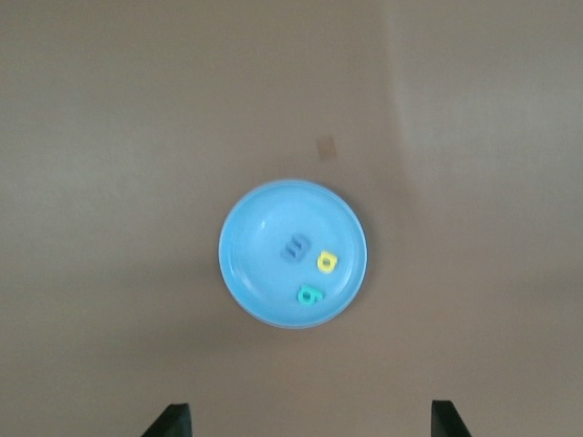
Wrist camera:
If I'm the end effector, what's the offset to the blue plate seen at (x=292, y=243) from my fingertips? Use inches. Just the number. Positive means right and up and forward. (-2.1, +1.8, +15.6)
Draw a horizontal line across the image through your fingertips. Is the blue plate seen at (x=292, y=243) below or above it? above
